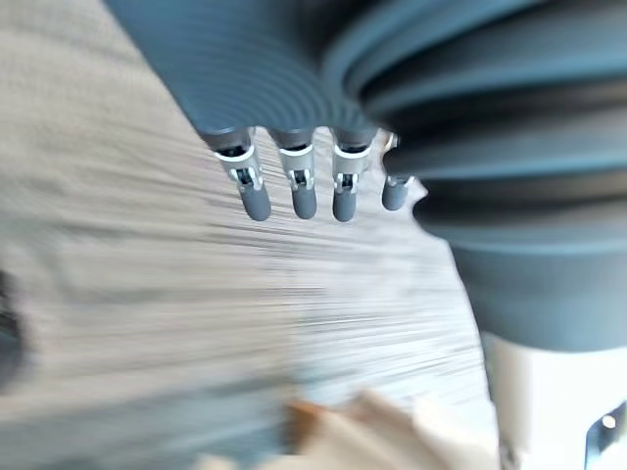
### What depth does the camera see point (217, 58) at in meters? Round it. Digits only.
0.07

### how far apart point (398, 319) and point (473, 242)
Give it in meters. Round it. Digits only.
0.86

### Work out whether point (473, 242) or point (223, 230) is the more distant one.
point (223, 230)

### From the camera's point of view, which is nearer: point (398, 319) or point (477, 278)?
point (477, 278)

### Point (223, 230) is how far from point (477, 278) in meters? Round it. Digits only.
0.58

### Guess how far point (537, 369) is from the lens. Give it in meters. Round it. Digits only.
0.10

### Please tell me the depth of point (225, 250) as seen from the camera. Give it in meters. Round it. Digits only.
0.61

